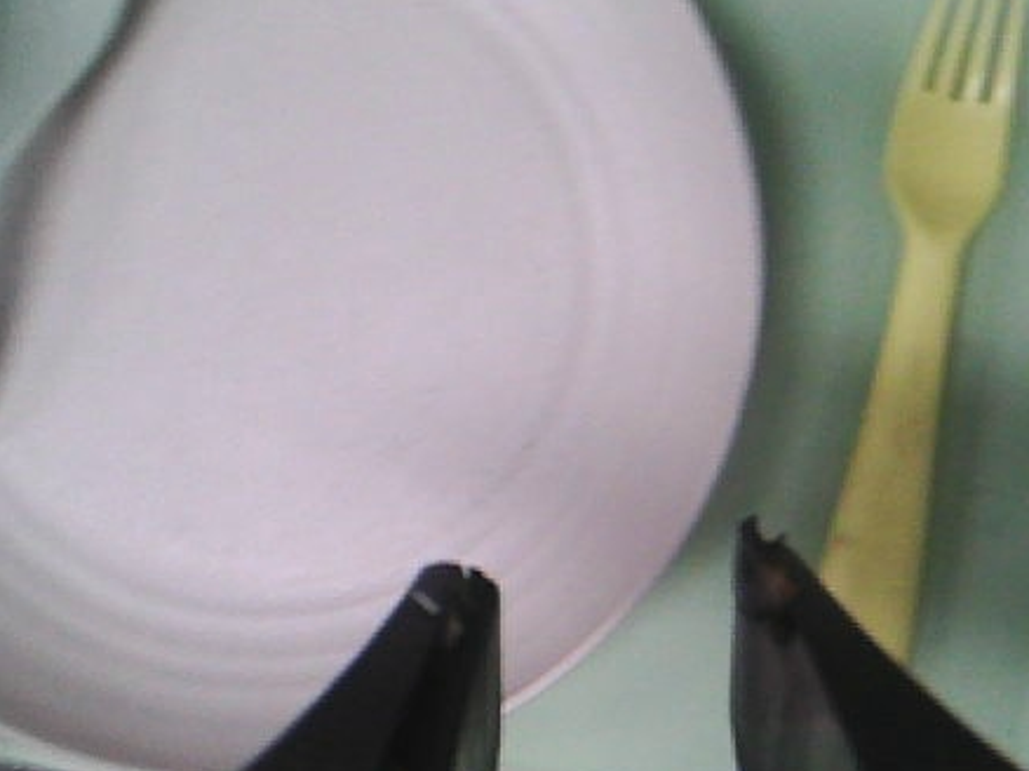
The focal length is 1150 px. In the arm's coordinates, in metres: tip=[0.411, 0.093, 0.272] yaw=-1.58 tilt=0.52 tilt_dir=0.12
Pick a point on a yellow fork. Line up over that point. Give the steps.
Yellow fork: at (950, 135)
Going straight down, the gripper lands at: (658, 573)
Error right in the image ≈ 0.066 m
Error up in the image ≈ 0.095 m
Image right, in the arm's axes = (cos(yaw), sin(yaw)) = (cos(-1.58), sin(-1.58)) = (-0.009, -1.000)
Image up, in the arm's axes = (-sin(yaw), cos(yaw)) = (1.000, -0.009)
Move = error right × image right + error up × image up = 0.066 × (-0.009, -1.000) + 0.095 × (1.000, -0.009) = (0.094, -0.067) m
Target = tip + move = (0.411, 0.093) + (0.094, -0.067) = (0.505, 0.026) m
Length of the move = √(0.094² + (-0.067)²) = 0.115 m
Lined up already (within 0.02 m)? 0.115 ≥ 0.02, so no
